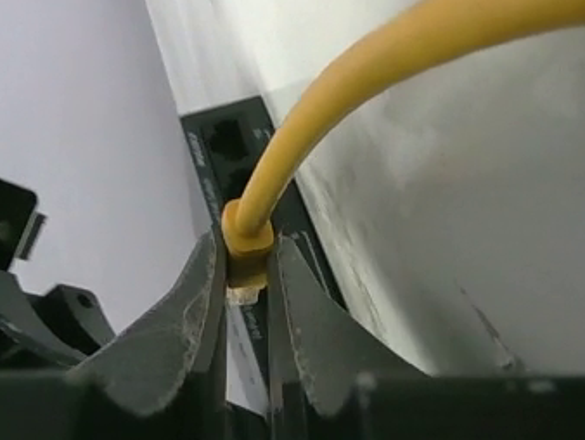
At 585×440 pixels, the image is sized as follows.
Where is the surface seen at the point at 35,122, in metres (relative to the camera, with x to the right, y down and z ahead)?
(-0.195, -0.074, 0.498)

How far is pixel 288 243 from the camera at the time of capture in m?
0.138

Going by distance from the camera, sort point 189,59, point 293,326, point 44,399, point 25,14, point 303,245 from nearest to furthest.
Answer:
point 44,399 < point 293,326 < point 303,245 < point 189,59 < point 25,14

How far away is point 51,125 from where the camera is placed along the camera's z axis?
19.72 inches

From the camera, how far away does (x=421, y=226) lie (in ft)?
0.373

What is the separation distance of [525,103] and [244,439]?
172mm

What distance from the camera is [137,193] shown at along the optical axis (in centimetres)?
52.9

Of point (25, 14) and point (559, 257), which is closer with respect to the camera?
point (559, 257)

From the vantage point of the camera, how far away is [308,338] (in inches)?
3.57

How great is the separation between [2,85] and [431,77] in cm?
46.5

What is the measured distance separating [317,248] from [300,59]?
53 mm

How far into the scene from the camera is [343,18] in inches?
4.56

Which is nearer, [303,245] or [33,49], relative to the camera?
[303,245]

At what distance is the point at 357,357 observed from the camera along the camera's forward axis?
85 mm

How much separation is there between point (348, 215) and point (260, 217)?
0.112 feet

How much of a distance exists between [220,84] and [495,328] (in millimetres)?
182

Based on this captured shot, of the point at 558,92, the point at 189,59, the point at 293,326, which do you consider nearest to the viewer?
the point at 558,92

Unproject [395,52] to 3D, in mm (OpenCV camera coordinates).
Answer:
(10, -16, 66)

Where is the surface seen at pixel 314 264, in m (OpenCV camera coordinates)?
(0.005, 0.011, 0.178)

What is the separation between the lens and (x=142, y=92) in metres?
0.514

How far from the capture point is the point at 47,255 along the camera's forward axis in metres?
0.519

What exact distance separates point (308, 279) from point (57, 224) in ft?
1.448
